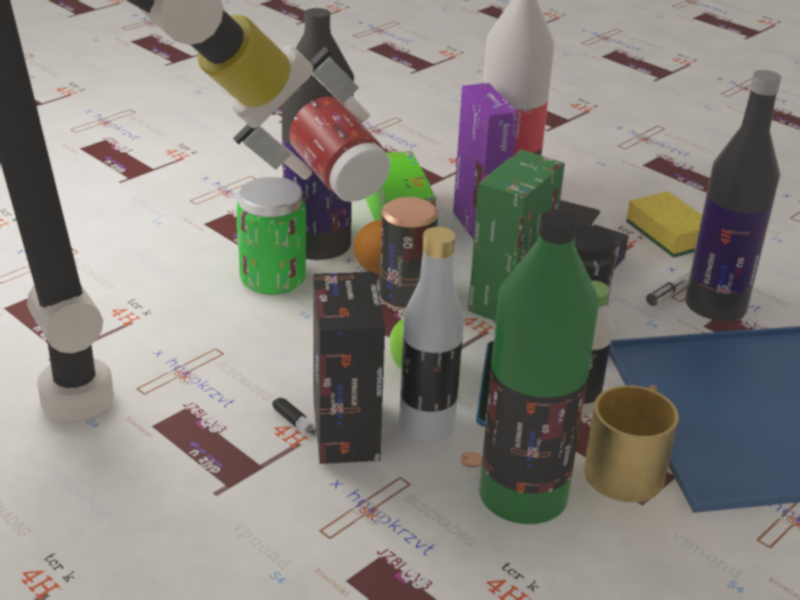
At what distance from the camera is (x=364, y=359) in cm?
113.1

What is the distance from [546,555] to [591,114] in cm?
98.3

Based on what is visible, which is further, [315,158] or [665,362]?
[665,362]

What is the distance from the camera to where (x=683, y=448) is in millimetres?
1235

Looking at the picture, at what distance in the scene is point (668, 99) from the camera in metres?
1.97

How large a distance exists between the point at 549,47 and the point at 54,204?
69.5 centimetres

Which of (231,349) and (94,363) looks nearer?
(94,363)

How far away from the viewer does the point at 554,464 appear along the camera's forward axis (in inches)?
43.37

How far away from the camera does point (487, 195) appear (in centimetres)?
133.9

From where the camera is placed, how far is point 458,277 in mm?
1497

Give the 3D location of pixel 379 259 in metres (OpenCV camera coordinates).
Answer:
(-0.025, -0.049, 1.457)

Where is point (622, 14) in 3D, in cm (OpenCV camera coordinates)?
(42.8, -55.0, 229.7)

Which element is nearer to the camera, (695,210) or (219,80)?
(219,80)

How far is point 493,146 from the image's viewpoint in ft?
4.87

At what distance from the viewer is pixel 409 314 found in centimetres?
116.7

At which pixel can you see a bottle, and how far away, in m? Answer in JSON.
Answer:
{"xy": [538, 377], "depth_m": 1.041}

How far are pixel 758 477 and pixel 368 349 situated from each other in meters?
0.42

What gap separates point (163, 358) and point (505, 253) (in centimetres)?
40.4
